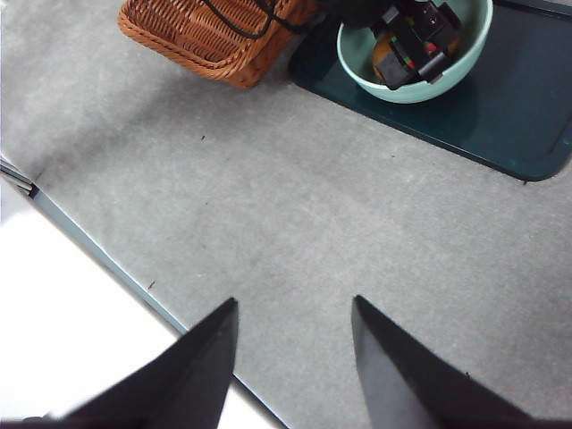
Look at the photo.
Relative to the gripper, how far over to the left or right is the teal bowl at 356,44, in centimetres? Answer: About 5.5 cm right.
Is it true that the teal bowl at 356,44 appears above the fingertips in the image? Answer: Yes.
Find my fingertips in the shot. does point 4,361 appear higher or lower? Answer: Point 4,361 is lower in the shot.
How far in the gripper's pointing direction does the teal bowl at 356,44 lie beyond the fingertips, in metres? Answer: Looks like 0.282 m.
